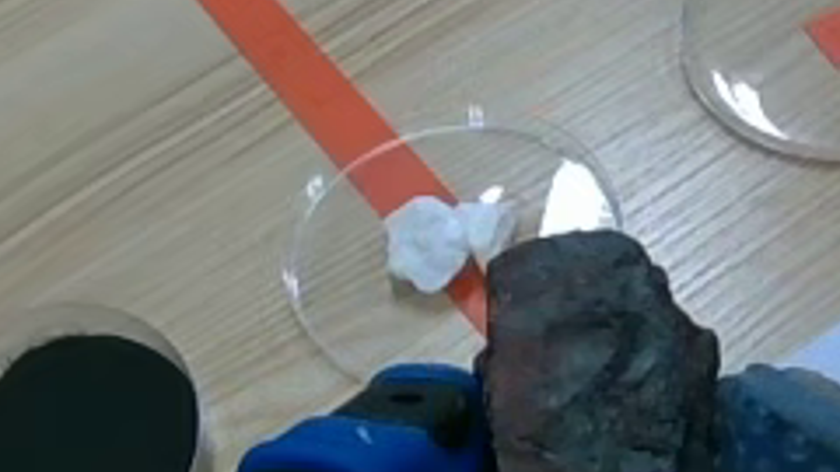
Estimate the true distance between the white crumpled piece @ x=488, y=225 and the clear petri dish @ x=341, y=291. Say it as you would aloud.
four centimetres
